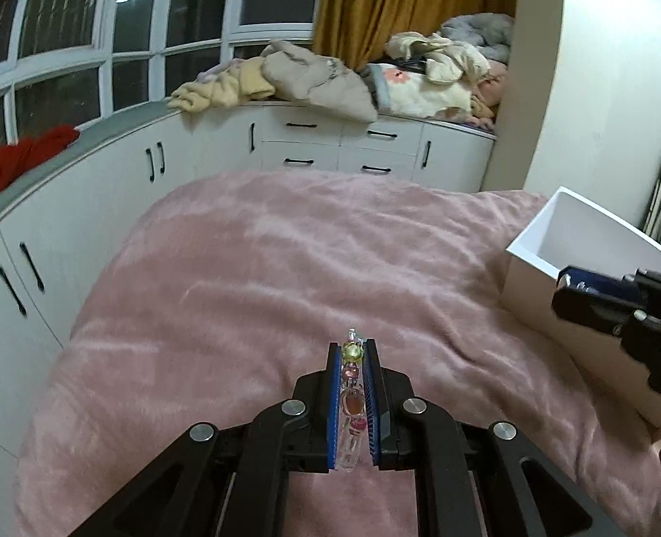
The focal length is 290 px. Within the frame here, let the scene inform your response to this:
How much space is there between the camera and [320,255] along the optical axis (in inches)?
11.08

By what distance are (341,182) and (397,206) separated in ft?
0.289

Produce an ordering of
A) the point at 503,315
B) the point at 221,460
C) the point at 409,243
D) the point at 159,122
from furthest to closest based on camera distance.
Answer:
the point at 159,122 → the point at 409,243 → the point at 503,315 → the point at 221,460

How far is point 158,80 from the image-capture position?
57.13 inches

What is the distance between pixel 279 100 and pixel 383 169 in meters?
0.568

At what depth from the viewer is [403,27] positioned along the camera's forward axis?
47.95 inches

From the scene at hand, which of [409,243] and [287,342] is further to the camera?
[409,243]

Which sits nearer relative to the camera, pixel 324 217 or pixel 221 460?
pixel 221 460

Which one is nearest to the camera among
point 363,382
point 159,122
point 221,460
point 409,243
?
point 221,460

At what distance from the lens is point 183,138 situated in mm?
1089

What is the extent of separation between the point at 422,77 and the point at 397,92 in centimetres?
14.0

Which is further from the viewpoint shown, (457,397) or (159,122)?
(159,122)

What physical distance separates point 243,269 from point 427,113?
3.841 feet

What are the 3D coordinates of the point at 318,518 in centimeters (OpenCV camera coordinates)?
(-1.0, 14.4, 12.3)

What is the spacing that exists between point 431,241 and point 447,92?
3.524 ft

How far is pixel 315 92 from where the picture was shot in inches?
39.95

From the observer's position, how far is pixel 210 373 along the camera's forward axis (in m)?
0.187

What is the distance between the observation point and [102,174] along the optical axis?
63.5 cm

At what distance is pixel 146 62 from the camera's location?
129.7 centimetres

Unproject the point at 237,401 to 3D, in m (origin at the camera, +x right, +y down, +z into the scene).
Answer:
(-0.063, 0.088, 0.175)

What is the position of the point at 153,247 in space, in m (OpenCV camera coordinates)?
(-0.201, -0.024, 0.288)

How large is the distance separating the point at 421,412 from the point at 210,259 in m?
0.249

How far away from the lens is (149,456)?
0.132 m
